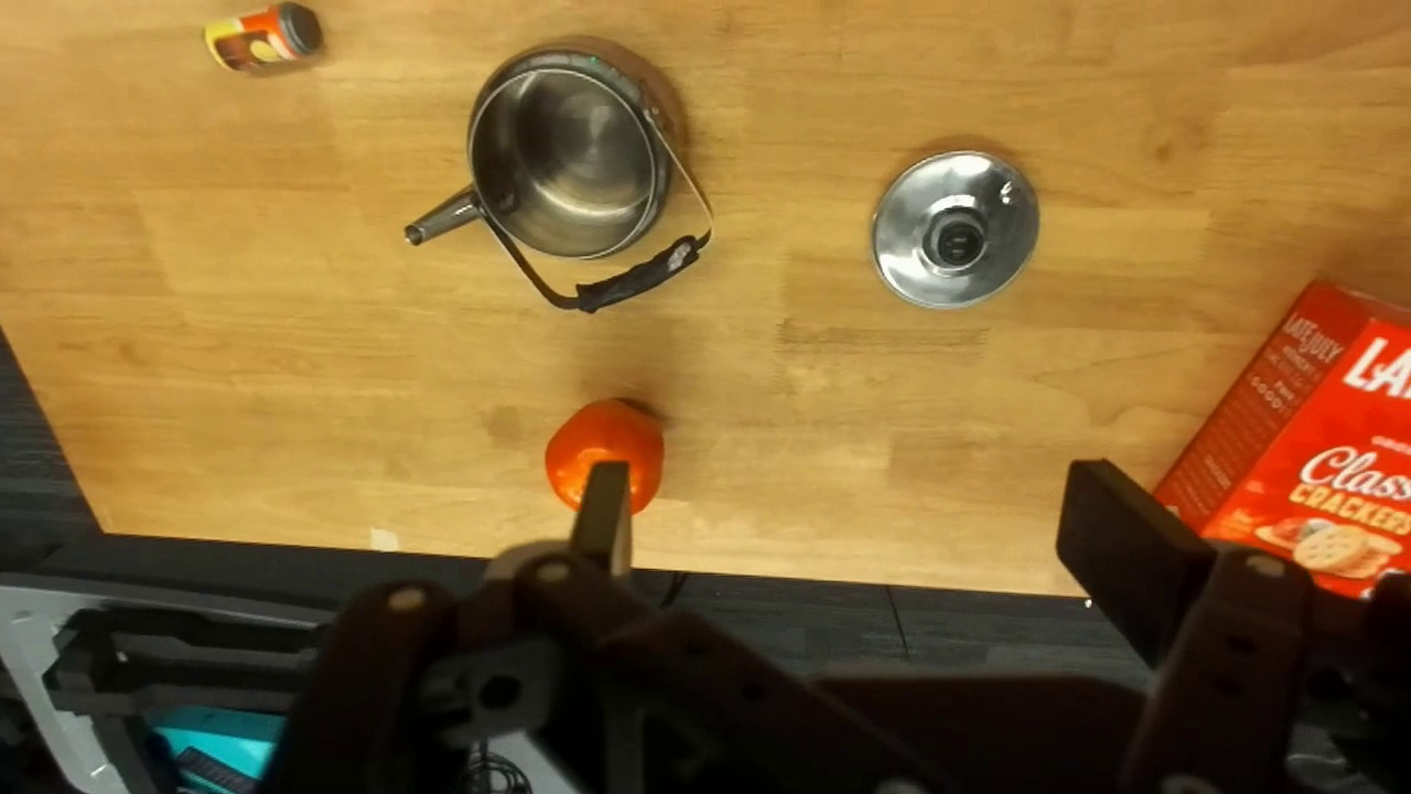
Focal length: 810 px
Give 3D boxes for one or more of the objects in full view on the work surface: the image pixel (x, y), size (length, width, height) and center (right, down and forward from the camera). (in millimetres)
- silver metal lid: [952, 229]; [92, 89, 15]; [146, -98, 480] mm
- silver metal kettle: [574, 146]; [141, 139, 73]; [-63, -124, 459] mm

